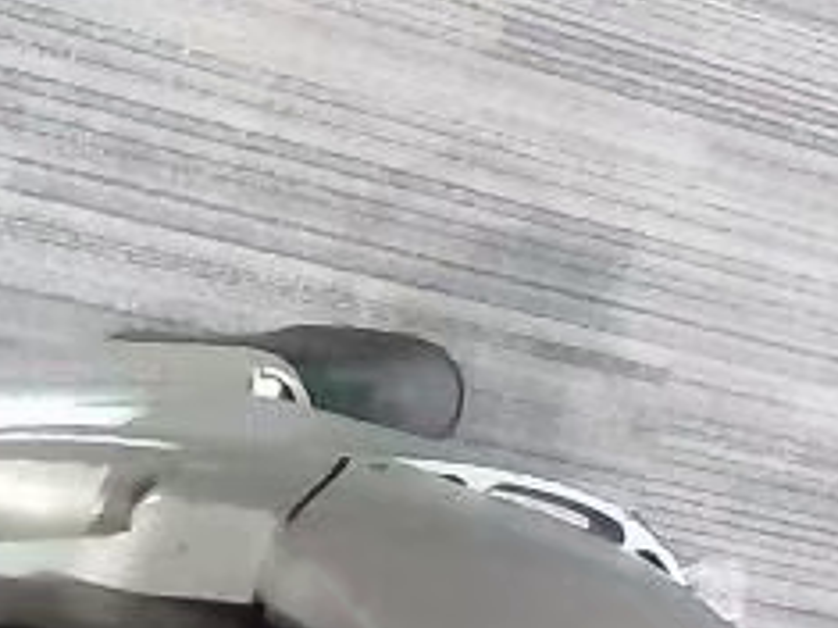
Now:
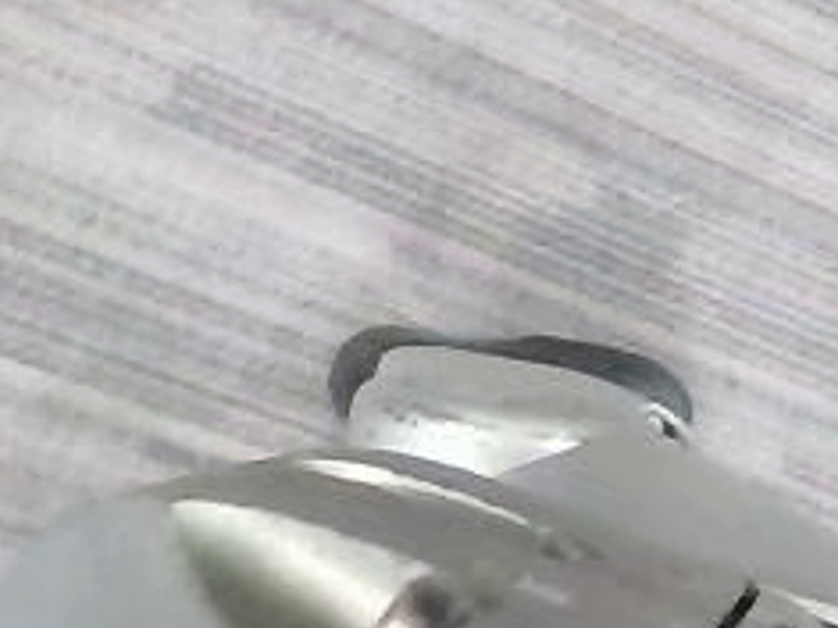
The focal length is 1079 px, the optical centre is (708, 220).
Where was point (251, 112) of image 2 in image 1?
[574, 49]
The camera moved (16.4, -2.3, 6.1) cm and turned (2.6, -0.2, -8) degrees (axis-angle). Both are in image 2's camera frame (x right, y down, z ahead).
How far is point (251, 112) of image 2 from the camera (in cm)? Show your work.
In image 1: (574, 49)
Lens distortion: small
Without the rotation = (574, 49) rotated by (-2.6, 0.2, 8) degrees = (600, 82)
Parallax in x = 600 - 251 = 349 px
Pixels from centre = 600 - 708 = -108 px
Depth = (focal length × move right - pixels from centre × move ahead) / parallax = (1079 × 16.4 - (-108) × 6.1) / 349 = (17695.6 - (-658.8)) / 349 = 18354.4 / 349 = 52.6 cm
